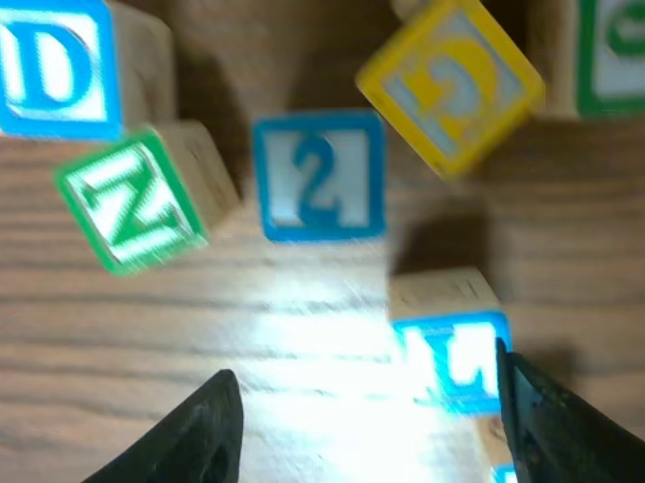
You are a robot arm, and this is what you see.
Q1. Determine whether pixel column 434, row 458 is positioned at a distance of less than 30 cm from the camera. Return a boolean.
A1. True

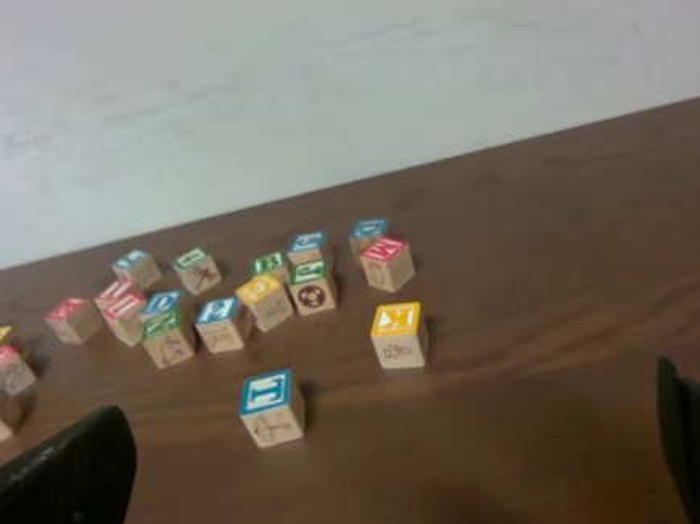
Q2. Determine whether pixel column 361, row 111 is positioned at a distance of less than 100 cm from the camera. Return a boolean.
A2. True

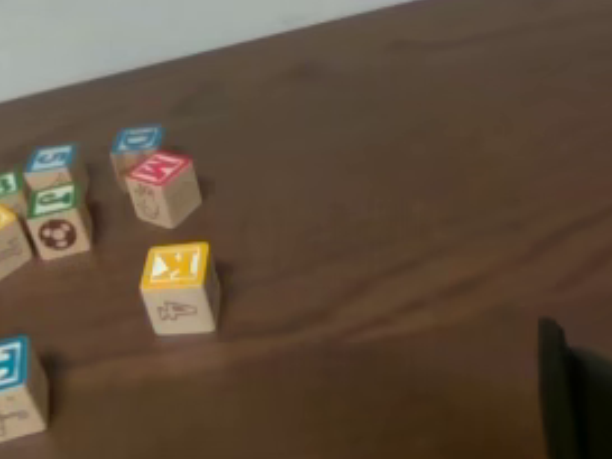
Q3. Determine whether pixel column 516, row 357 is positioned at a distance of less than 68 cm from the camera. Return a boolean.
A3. True

